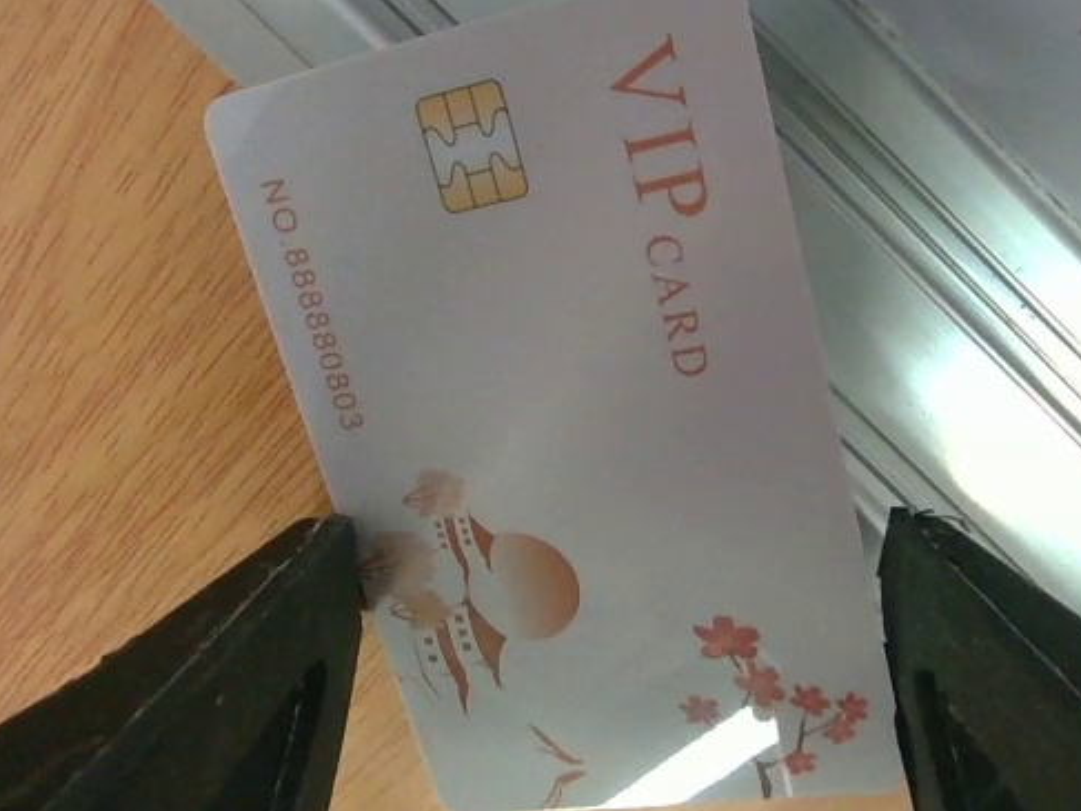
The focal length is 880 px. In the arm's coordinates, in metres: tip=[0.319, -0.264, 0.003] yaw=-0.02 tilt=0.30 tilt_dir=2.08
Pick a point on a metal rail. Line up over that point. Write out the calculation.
Metal rail: pixel (971, 329)
Going straight down, the gripper lands at: (614, 585)
Gap right in the picture ~ 0.046 m
Gap up in the picture ~ 0.021 m
Picture right, in the arm's axes = (cos(yaw), sin(yaw)) = (cos(-0.02), sin(-0.02)) = (1.000, -0.020)
Picture up, in the arm's axes = (-sin(yaw), cos(yaw)) = (0.020, 1.000)
Move = gap right * picture right + gap up * picture up = 0.046 * (1.000, -0.020) + 0.021 * (0.020, 1.000) = (0.046, 0.020) m
Target = tip + move = (0.319, -0.264) + (0.046, 0.020) = (0.365, -0.244) m
Distance to move = sqrt(0.046**2 + 0.020**2) = 0.050 m
Lined up before moving (within 0.02 m)? 0.050 >= 0.02, so no
